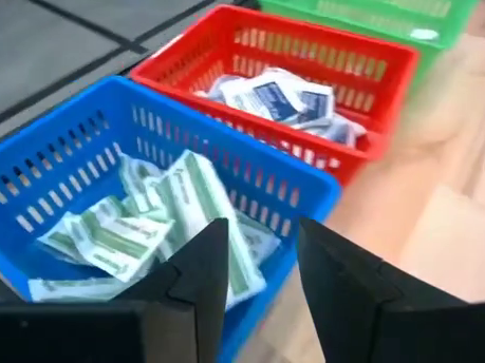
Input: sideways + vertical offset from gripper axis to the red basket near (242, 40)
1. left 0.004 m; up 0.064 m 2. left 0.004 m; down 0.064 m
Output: 1. left 0.004 m; up 0.064 m
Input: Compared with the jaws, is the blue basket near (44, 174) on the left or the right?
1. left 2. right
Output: 1. left
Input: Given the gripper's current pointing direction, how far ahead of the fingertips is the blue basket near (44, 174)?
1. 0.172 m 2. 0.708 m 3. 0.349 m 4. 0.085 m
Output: 4. 0.085 m
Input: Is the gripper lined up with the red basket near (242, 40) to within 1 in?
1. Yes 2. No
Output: 2. No
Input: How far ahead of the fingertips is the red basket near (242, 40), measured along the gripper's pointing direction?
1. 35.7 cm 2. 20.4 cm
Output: 2. 20.4 cm
